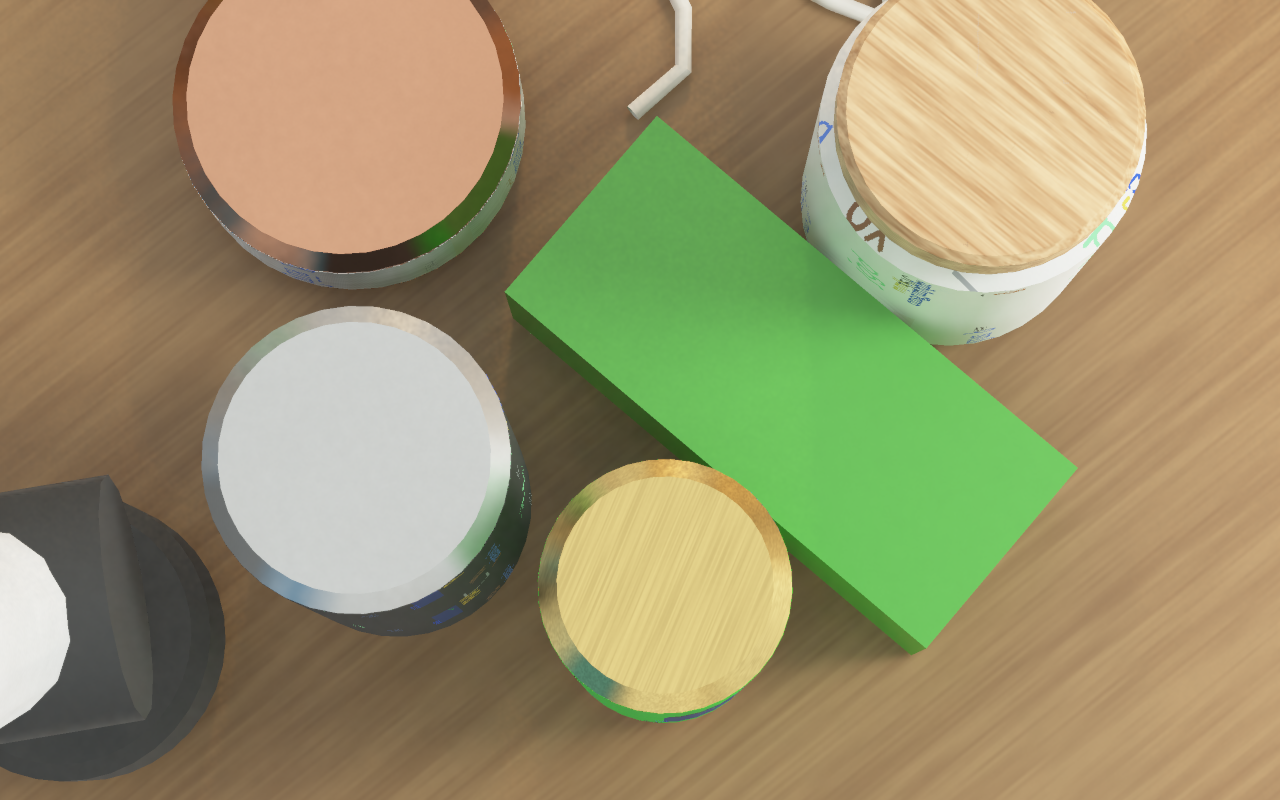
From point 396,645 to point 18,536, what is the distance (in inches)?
6.01

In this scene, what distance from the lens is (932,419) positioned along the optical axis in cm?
75.5

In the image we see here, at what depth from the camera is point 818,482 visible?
754 millimetres

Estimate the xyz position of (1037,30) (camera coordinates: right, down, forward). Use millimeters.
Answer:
(86, -80, 694)

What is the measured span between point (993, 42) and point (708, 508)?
122 millimetres

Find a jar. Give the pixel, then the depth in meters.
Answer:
[973, 157], 0.691 meters

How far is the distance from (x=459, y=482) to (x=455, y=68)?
0.139 metres

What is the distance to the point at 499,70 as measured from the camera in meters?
0.775

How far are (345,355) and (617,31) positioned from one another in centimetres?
16.7

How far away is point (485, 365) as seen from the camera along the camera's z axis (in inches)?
31.57

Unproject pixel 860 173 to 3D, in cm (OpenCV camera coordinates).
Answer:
(4.8, -4.9, 69.1)

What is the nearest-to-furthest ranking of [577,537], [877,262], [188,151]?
[577,537], [877,262], [188,151]

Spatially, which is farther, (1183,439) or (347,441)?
(1183,439)

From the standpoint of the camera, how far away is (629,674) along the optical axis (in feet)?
2.163

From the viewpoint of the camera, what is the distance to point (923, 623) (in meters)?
0.750

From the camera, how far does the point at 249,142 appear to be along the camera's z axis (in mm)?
773

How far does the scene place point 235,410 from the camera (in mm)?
678

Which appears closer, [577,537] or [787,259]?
[577,537]
